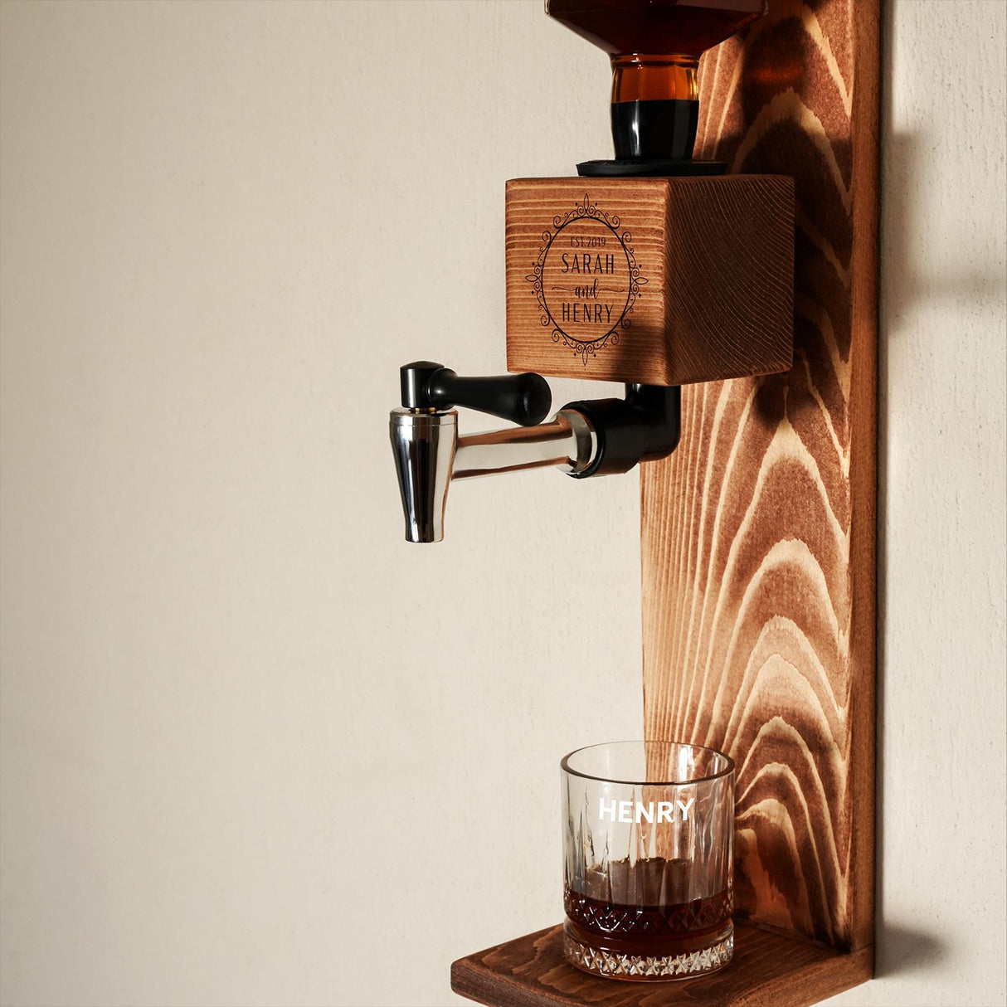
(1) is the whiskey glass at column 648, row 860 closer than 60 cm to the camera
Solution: no
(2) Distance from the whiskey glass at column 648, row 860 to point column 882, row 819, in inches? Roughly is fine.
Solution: 5
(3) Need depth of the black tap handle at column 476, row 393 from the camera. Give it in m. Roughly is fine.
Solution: 0.90
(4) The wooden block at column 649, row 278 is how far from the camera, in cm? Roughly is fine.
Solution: 90
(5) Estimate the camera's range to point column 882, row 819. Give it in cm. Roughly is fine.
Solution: 99
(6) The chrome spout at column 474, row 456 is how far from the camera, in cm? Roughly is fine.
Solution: 91
